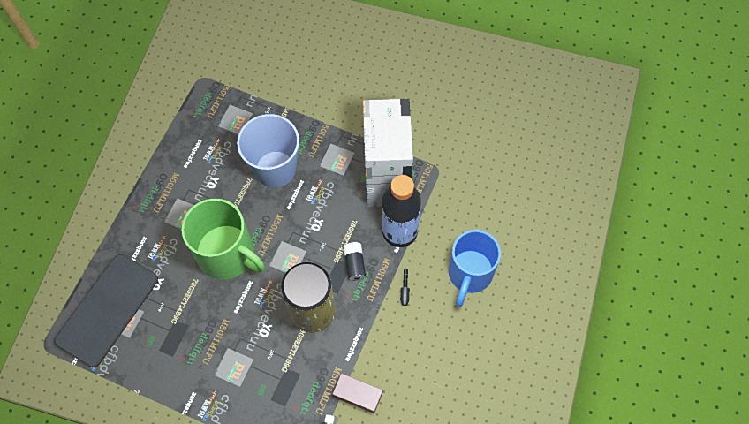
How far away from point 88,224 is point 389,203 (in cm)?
47.0

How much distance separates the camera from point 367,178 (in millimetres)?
1218

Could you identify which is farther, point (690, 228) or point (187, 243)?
point (690, 228)

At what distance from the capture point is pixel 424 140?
1.355 meters

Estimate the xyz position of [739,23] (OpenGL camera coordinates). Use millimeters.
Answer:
(963, 497, -2294)

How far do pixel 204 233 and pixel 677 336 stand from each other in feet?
3.903

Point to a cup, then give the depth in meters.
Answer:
[269,148], 1.336 meters

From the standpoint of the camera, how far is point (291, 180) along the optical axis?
4.365ft

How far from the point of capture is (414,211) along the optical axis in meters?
1.181

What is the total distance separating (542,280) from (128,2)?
5.083ft

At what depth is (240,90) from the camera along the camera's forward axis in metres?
1.392

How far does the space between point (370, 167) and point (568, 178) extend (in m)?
0.334

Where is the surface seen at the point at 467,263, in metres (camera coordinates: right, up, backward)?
(0.136, -0.076, -1.273)

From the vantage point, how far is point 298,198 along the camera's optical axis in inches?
51.94

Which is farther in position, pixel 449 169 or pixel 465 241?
pixel 449 169

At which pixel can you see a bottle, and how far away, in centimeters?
(401, 212), 117.3 centimeters

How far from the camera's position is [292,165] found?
4.185 feet

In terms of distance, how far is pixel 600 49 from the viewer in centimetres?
226.7

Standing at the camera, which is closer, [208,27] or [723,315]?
[208,27]
